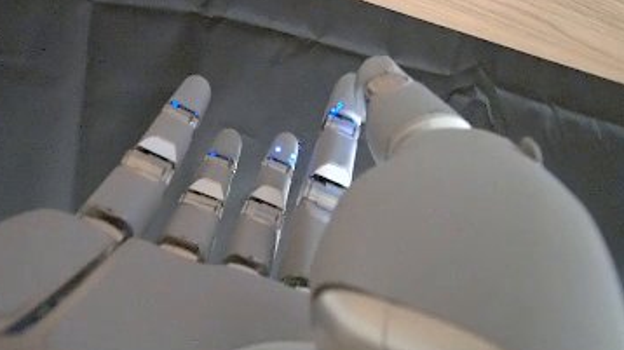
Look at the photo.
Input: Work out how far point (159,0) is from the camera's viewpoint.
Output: 32 cm
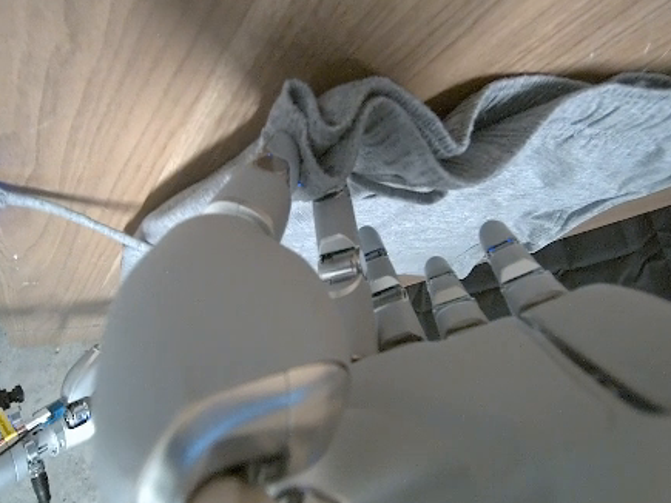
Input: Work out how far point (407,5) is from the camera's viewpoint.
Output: 13 cm
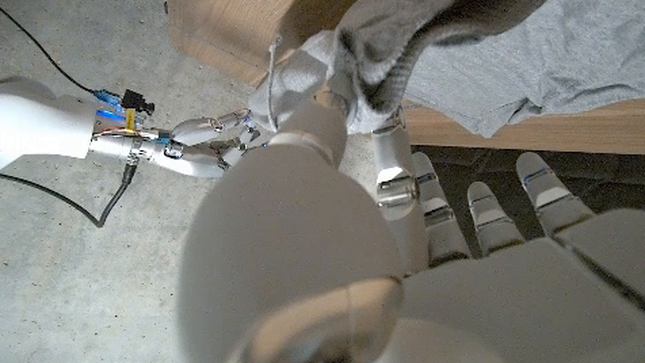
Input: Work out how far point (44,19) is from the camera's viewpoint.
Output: 86 cm
